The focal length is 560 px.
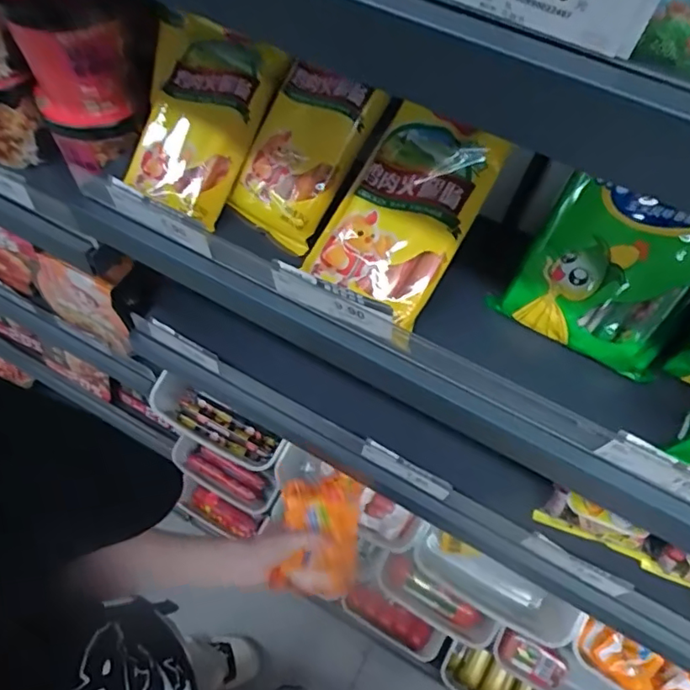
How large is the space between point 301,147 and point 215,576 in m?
0.425

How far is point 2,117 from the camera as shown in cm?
52.6

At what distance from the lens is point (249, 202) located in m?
0.482

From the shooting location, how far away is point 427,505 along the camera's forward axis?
0.614m

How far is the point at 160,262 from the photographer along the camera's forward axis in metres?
0.481

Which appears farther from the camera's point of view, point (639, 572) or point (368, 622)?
point (368, 622)

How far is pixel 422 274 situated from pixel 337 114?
142 mm

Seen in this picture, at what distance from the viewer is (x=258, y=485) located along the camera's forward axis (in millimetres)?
1021

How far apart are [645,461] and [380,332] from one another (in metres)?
0.197

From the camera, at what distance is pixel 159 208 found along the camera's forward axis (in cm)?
43.5

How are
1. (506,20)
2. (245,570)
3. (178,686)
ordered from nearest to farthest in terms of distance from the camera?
1. (506,20)
2. (178,686)
3. (245,570)

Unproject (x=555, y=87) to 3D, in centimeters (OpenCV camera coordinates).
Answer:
(8.4, -10.3, 23.1)

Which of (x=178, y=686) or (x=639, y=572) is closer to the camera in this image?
(x=178, y=686)

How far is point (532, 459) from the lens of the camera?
43.0 centimetres

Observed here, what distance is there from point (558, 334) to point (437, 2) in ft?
0.940

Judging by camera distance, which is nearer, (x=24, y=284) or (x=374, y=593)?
(x=24, y=284)

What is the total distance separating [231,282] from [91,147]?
7.93 inches

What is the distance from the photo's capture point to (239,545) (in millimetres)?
578

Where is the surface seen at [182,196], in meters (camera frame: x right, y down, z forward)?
(-0.135, -0.123, 0.457)

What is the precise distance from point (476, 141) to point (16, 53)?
40.6cm

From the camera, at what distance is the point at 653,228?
396mm

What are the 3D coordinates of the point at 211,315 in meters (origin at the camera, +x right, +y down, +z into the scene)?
(-0.171, -0.037, 0.703)

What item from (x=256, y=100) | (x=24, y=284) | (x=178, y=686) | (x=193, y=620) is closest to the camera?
(x=178, y=686)
